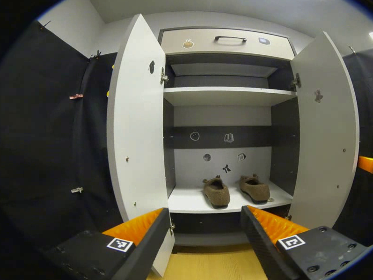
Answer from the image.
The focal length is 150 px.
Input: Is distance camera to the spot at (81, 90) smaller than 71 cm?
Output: No.
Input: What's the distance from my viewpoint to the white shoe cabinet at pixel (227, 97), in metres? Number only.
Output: 0.548
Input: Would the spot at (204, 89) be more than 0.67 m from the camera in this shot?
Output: No.
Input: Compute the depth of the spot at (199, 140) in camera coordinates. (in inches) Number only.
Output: 28.6
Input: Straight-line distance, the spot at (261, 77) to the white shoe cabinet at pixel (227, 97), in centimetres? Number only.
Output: 33.1
